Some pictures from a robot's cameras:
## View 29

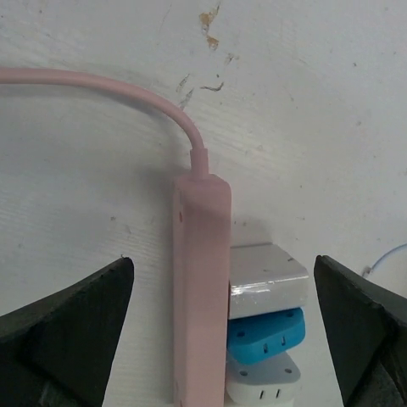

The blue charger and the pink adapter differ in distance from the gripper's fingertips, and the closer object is the pink adapter.
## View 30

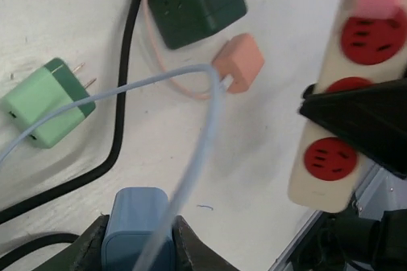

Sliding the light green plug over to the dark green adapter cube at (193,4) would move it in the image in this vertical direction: up.
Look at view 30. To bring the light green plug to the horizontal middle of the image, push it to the right.
